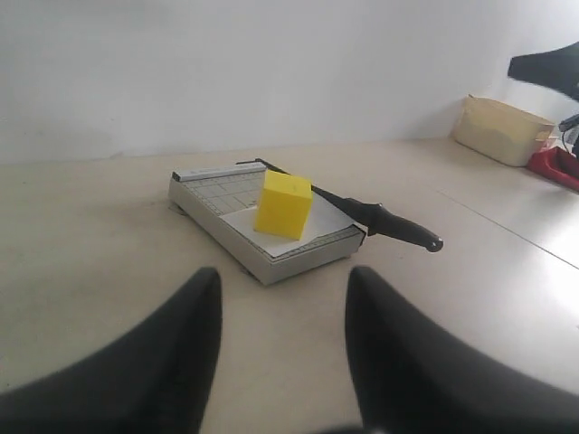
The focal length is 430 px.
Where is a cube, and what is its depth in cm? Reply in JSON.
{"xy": [283, 205], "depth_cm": 52.5}
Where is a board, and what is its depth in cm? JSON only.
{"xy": [217, 188], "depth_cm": 61.6}
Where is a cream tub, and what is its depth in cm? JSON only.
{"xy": [502, 129], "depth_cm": 129.5}
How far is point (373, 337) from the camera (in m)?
0.093
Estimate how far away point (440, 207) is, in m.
0.861
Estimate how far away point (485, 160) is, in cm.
127.3
